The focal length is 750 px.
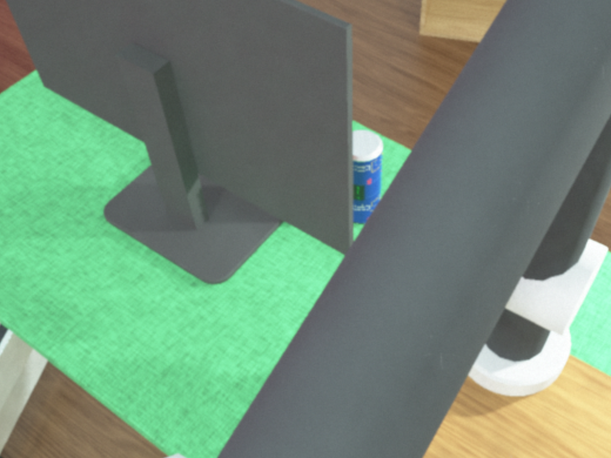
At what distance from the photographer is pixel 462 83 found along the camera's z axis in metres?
0.365

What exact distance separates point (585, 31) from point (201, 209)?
707 mm

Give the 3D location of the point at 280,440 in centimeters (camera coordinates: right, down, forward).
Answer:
(-1.0, 8.4, 29.7)

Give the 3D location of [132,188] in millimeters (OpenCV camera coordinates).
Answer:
(-242, -57, 1071)

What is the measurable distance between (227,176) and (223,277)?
0.447 feet

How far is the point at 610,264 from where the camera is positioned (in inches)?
37.70

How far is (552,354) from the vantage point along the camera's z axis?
84.5cm

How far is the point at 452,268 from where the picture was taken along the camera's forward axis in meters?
0.317

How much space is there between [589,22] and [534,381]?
0.559 metres

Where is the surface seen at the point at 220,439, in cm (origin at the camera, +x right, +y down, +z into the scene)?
(-9.5, 23.7, 84.4)

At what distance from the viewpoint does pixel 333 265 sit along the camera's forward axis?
0.982m

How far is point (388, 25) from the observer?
2578 mm

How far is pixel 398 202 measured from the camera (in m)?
0.338

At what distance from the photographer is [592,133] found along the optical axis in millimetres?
358

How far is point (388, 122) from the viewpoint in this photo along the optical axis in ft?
7.503

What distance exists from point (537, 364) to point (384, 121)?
153.2cm
